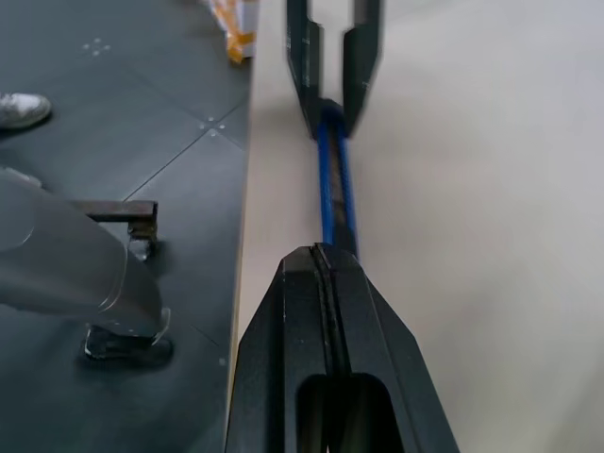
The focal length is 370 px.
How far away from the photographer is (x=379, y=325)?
65 millimetres

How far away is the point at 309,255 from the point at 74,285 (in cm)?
32.7

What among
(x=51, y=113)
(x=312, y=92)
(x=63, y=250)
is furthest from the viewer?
(x=51, y=113)

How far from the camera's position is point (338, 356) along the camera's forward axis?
0.200ft

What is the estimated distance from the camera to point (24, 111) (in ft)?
3.04

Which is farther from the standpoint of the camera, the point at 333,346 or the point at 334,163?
the point at 334,163

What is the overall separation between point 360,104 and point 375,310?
0.12m

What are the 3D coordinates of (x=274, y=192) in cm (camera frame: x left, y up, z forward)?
(1.0, 1.5, 17.4)

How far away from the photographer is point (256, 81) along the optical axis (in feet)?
0.68

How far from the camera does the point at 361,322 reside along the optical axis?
64mm

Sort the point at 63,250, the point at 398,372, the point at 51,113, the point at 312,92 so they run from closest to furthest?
the point at 398,372
the point at 312,92
the point at 63,250
the point at 51,113

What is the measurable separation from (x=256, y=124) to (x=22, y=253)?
21.2 centimetres

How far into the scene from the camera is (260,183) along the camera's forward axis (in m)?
0.17

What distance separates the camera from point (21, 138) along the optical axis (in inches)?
37.72

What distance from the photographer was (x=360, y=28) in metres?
0.16

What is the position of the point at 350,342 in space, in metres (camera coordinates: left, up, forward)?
(-0.009, -0.019, 0.061)

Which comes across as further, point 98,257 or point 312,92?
point 98,257

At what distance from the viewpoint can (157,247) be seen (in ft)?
2.89

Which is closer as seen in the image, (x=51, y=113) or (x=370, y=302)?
(x=370, y=302)

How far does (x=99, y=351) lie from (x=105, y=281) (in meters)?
0.47

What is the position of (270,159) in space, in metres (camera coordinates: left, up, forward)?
(0.012, 0.032, 0.183)

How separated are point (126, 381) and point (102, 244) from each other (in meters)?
0.54

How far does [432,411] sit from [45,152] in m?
1.13
